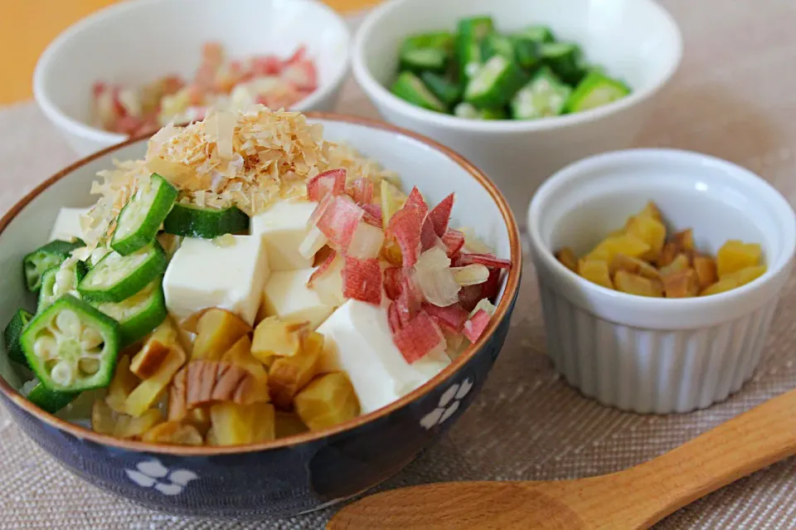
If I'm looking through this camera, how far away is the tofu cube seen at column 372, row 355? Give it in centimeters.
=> Around 28.8 centimeters
